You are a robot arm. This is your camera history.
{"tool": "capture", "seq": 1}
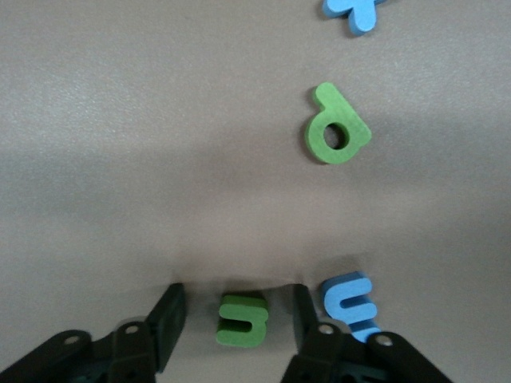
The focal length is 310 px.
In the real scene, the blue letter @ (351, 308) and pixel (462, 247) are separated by six centimetres, point to point.
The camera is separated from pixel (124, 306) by fifteen centimetres.
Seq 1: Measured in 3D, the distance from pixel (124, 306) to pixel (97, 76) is eleven centimetres.
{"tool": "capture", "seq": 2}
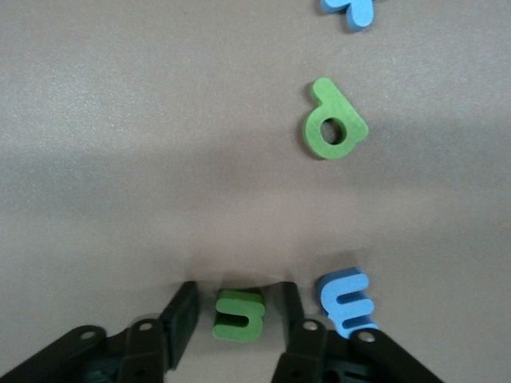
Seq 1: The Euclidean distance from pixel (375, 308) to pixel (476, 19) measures thirteen centimetres.
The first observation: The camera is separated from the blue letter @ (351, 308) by fifteen centimetres.
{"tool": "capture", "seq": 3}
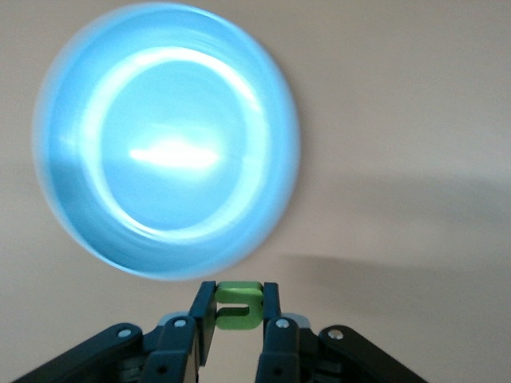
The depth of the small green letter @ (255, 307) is fifteen centimetres.
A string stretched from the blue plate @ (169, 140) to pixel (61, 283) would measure seventeen centimetres.
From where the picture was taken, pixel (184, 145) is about twenty-five centimetres away.
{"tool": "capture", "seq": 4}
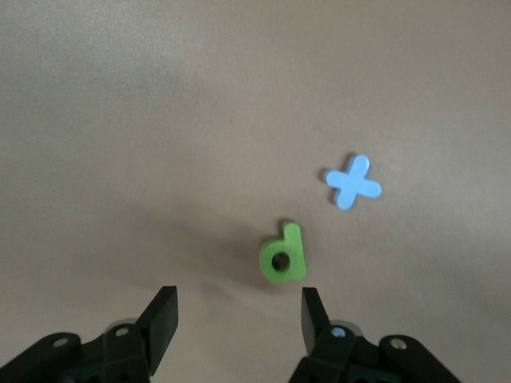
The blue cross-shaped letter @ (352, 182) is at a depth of sixteen centimetres.
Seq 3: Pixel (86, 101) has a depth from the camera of twenty-five centimetres.
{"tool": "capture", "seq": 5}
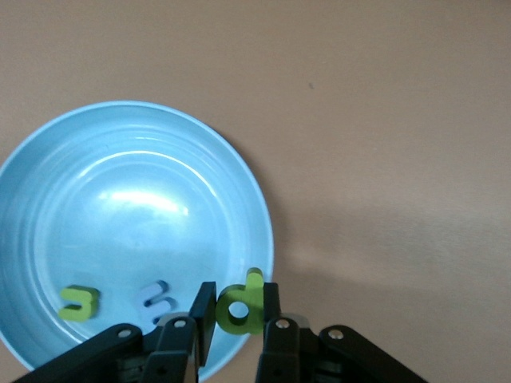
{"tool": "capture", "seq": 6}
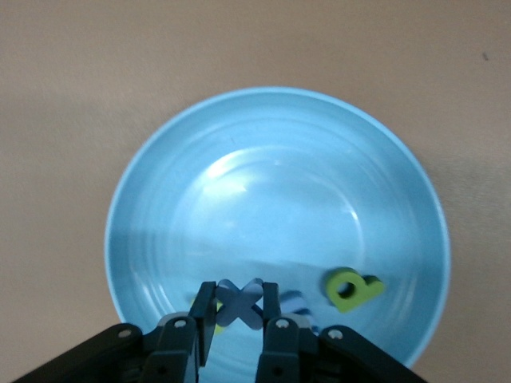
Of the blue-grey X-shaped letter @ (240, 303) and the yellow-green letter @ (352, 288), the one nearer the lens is the blue-grey X-shaped letter.
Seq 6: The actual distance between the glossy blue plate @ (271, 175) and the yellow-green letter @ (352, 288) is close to nine centimetres.
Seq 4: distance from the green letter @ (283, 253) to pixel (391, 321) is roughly eight centimetres
